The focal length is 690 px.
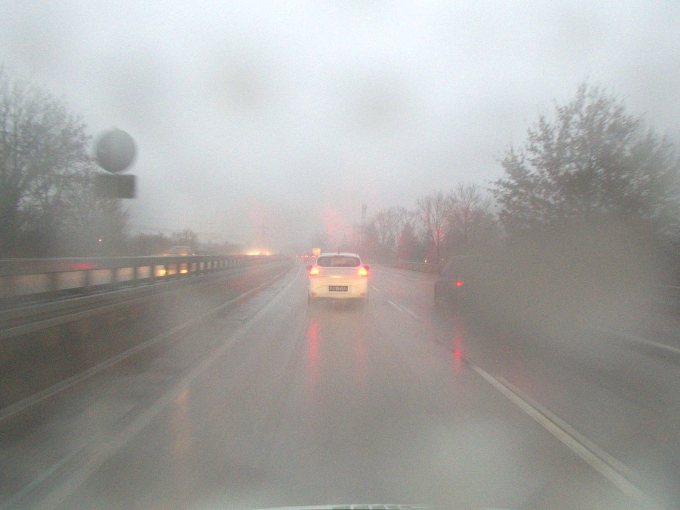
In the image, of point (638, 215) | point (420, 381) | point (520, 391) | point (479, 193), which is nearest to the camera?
point (520, 391)

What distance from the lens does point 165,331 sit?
39.3 ft

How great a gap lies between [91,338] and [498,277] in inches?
409

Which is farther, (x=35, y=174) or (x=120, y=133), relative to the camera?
(x=35, y=174)

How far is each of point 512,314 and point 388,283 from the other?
3255mm

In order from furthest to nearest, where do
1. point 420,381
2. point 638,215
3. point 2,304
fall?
point 638,215, point 2,304, point 420,381

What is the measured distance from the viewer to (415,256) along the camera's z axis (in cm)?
1765

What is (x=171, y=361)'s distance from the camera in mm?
9388

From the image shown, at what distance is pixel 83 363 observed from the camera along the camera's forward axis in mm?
8543

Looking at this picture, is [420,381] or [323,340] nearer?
[420,381]

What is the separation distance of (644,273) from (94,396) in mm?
35464

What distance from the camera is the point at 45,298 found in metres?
9.62

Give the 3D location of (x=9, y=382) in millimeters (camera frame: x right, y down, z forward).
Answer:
(-3409, 1250, 7142)

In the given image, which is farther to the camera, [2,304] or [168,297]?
[168,297]

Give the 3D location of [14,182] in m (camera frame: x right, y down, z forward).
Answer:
(-20.83, -4.38, 44.26)

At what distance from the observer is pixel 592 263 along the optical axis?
41869 millimetres

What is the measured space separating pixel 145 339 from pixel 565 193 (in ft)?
104

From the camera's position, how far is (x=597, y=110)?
1643 inches

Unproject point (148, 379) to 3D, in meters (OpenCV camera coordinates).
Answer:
(-2.24, 1.39, 8.10)

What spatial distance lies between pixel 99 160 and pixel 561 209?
31056 mm

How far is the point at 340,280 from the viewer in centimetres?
1815

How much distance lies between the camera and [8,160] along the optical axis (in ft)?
142

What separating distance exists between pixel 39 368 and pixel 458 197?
1177 centimetres
